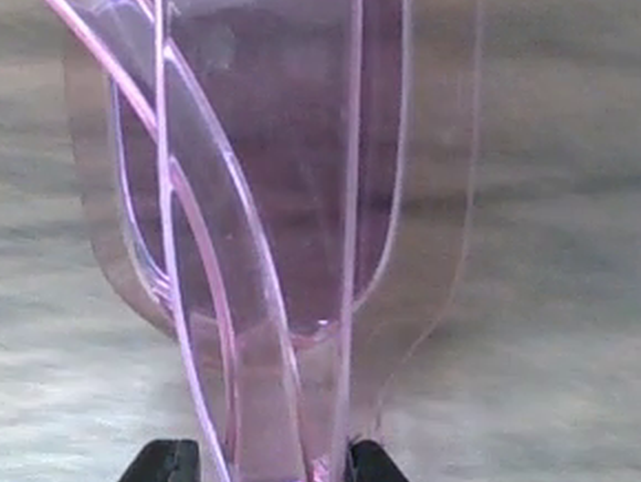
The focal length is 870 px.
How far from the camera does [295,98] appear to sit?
104 mm

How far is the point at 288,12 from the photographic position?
0.328ft

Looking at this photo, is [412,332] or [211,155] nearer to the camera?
[211,155]

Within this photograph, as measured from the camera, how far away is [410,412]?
0.412 feet

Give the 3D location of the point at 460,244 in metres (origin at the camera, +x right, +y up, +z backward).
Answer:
(0.019, 0.000, -0.120)

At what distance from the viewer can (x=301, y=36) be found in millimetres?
101

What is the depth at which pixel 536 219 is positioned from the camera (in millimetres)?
119

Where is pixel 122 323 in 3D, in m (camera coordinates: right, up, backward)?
(-0.028, -0.012, -0.123)

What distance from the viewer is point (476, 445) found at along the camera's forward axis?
0.127 meters

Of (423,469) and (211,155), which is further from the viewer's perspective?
(423,469)

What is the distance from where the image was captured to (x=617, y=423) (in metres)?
0.126

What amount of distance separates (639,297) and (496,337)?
2.0 centimetres

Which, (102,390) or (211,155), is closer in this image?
(211,155)

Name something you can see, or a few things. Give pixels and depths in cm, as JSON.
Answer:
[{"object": "pink-framed sunglasses", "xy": [264, 91], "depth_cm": 10.3}]

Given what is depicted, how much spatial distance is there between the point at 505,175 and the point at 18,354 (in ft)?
0.240

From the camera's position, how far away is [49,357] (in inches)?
4.87

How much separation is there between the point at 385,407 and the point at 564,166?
0.042 m
